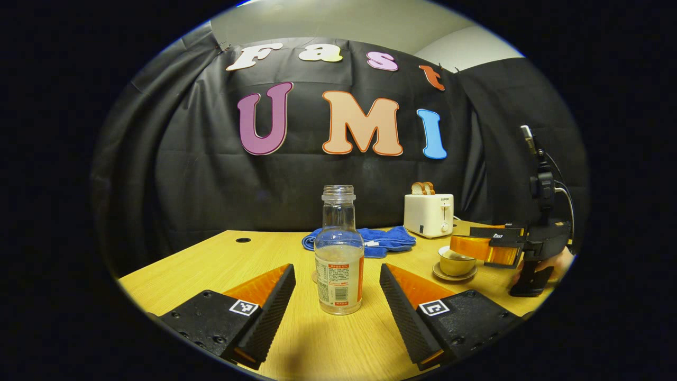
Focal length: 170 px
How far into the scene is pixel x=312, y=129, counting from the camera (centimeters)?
57.6 cm
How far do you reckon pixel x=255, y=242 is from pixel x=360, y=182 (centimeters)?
45.2 cm
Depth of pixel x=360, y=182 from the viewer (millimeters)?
639 mm
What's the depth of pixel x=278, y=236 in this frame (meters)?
0.585 m
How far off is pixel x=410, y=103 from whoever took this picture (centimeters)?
61.3 cm
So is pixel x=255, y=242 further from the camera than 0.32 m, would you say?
yep
